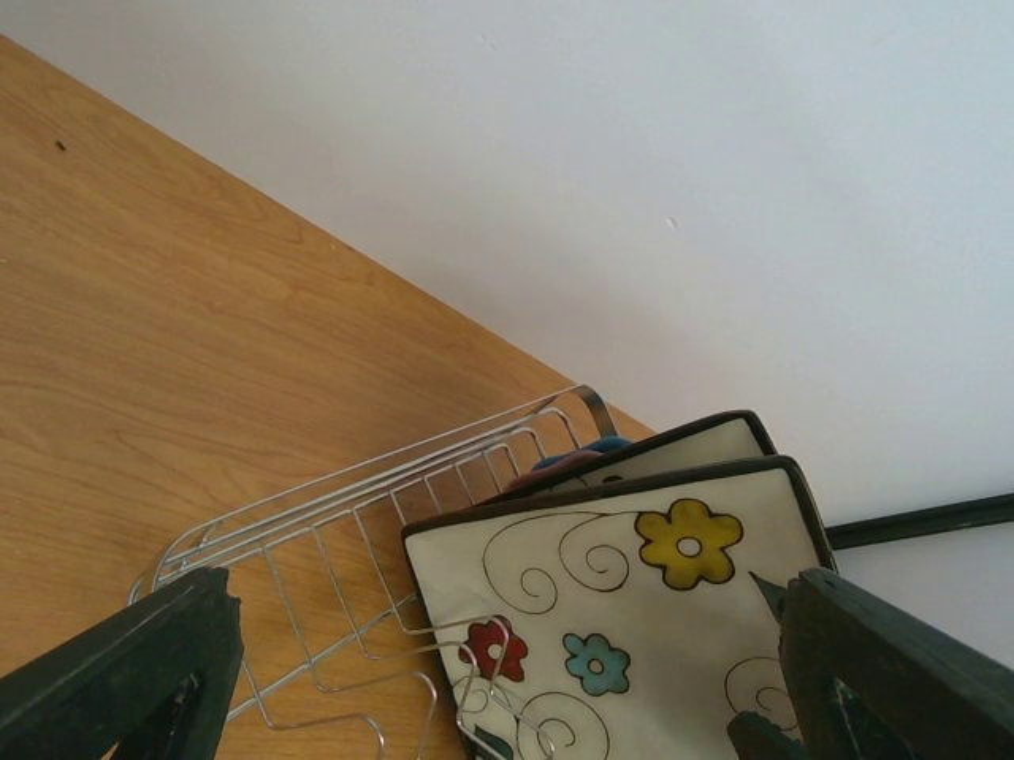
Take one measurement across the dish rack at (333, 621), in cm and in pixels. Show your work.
Real size: about 17.7 cm
Edge pixels: (355, 466), (452, 731)
Size in the image = sqrt((452 - 355)^2 + (731 - 466)^2) = 282 px
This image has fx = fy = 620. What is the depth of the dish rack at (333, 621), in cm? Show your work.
Depth = focal length * real size / size in the image = 620 * 17.7 / 282 = 38.9 cm
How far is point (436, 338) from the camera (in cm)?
50.1
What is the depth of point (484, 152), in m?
0.389
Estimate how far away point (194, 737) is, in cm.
8.2
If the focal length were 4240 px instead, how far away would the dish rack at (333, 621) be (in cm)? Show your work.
Depth = focal length * real size / size in the image = 4240 * 17.7 / 282 = 266.1 cm
